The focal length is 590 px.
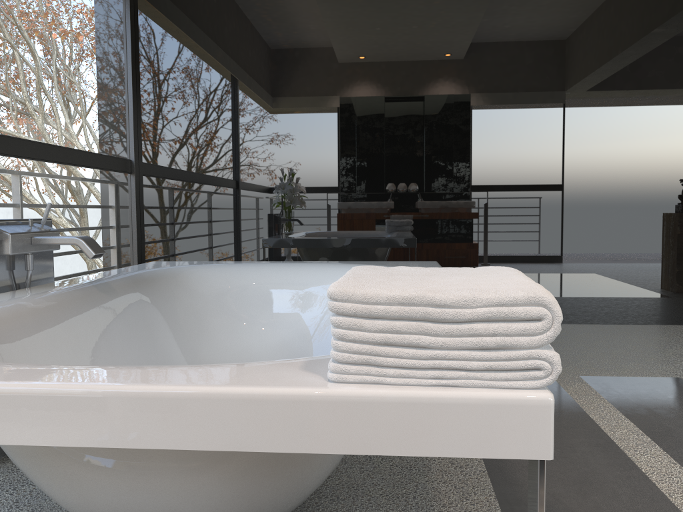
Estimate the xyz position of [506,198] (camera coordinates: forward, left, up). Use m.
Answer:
(3.77, -1.05, 0.33)

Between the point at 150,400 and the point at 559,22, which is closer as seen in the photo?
the point at 150,400

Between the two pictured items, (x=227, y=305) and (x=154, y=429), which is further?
(x=227, y=305)

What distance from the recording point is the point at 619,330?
3.58m

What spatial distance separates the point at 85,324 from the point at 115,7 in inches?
279

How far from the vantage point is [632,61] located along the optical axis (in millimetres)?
3648

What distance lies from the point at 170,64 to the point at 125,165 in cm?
73

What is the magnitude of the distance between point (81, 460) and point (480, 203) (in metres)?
3.14

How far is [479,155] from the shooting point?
3.77m

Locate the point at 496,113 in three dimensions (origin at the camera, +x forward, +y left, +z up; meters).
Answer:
(3.74, -0.98, 0.87)

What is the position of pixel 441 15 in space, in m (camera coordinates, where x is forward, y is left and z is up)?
(3.73, -0.63, 1.48)

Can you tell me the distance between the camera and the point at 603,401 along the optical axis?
2.26m

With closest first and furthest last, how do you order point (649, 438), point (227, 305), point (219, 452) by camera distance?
point (219, 452)
point (649, 438)
point (227, 305)

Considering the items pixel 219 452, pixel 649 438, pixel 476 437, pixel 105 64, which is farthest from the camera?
pixel 105 64

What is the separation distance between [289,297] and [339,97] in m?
1.77

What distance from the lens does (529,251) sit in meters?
3.78

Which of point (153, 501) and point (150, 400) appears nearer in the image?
point (150, 400)

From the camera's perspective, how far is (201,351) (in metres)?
2.35

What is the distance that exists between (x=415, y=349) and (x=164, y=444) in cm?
35

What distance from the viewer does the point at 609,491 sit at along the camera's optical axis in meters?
1.54

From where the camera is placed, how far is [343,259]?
3884mm

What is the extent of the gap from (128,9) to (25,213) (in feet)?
5.02

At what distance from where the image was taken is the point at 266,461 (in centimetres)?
106
